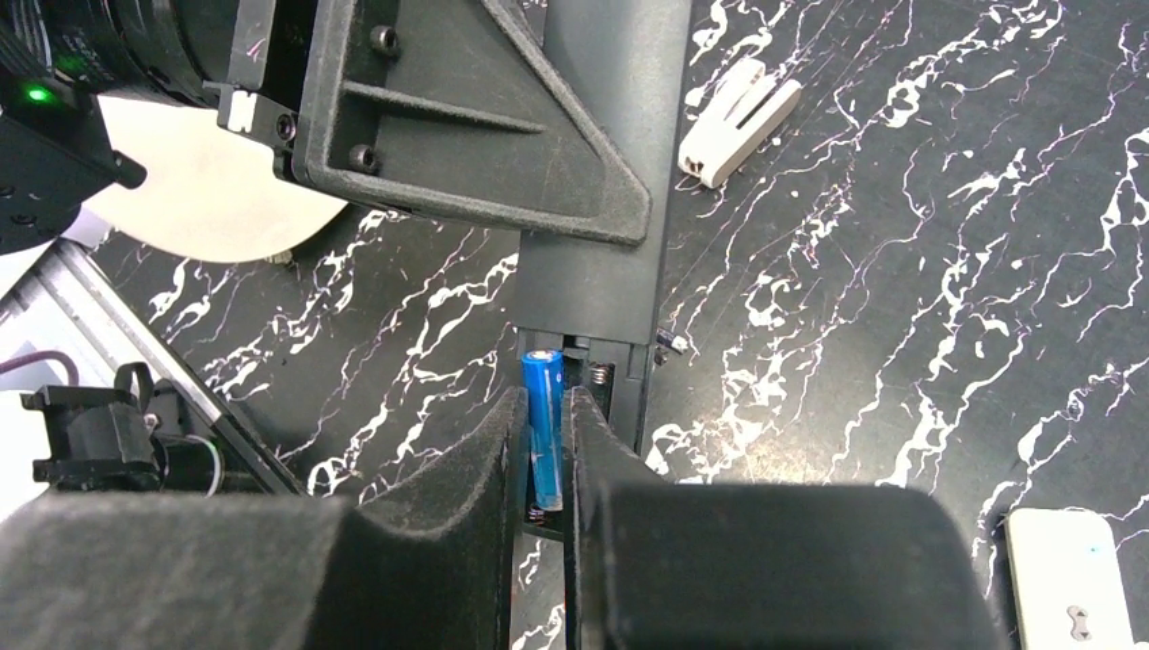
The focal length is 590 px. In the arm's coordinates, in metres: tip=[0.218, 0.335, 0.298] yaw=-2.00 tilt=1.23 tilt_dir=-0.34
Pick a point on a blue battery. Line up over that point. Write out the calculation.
Blue battery: at (544, 359)
Spot straight below the gripper: (658, 488)
Offset right in the image ~ 0.003 m
Offset up in the image ~ 0.009 m
Image right, in the arm's axes = (cos(yaw), sin(yaw)) = (cos(-2.00), sin(-2.00)) = (-0.416, -0.909)
Image up, in the arm's axes = (-sin(yaw), cos(yaw)) = (0.909, -0.416)
Move = offset right * image right + offset up * image up = 0.003 * (-0.416, -0.909) + 0.009 * (0.909, -0.416) = (0.007, -0.006) m
Goal = tip + move = (0.218, 0.335) + (0.007, -0.006) = (0.225, 0.329) m
Length of the move = sqrt(0.007**2 + (-0.006)**2) = 0.009 m
Lined up before the move (within 0.02 m)? 0.009 < 0.02, so yes
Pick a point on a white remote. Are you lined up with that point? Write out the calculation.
White remote: at (1062, 551)
Spot straight below the gripper: (658, 488)
Offset right in the image ~ 0.228 m
Offset up in the image ~ -0.044 m
Image right, in the arm's axes = (cos(yaw), sin(yaw)) = (cos(-2.00), sin(-2.00)) = (-0.416, -0.909)
Image up, in the arm's axes = (-sin(yaw), cos(yaw)) = (0.909, -0.416)
Move = offset right * image right + offset up * image up = 0.228 * (-0.416, -0.909) + (-0.044) * (0.909, -0.416) = (-0.135, -0.189) m
Goal = tip + move = (0.218, 0.335) + (-0.135, -0.189) = (0.083, 0.146) m
Length of the move = sqrt((-0.135)**2 + (-0.189)**2) = 0.232 m
Lined up (within 0.02 m)? 0.232 >= 0.02, so no
